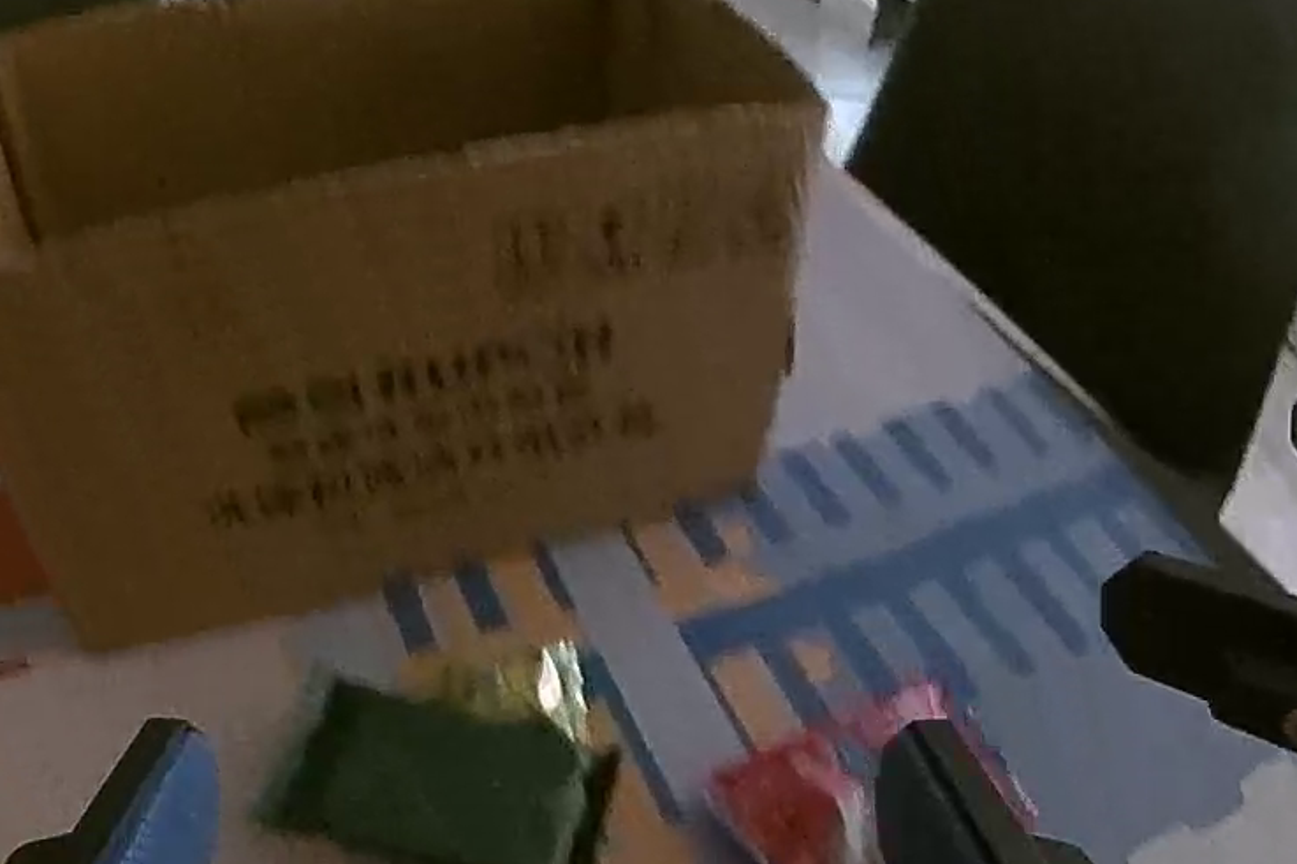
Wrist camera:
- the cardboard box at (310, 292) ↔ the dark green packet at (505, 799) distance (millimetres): 137
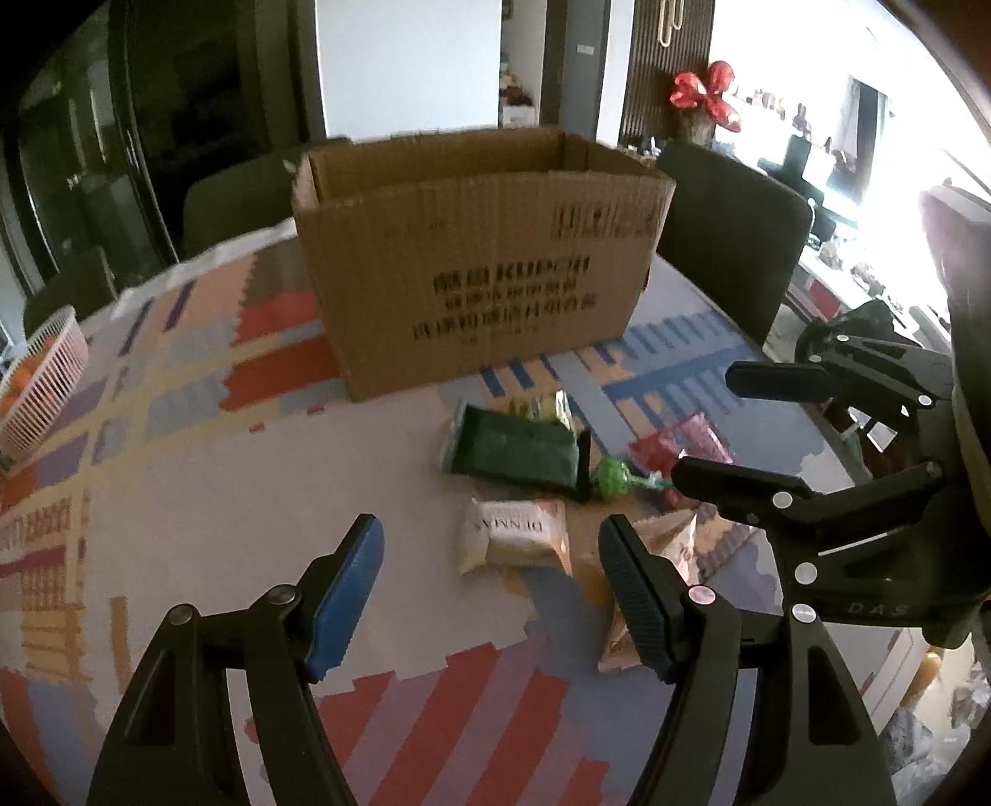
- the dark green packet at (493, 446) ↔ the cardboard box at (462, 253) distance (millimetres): 111
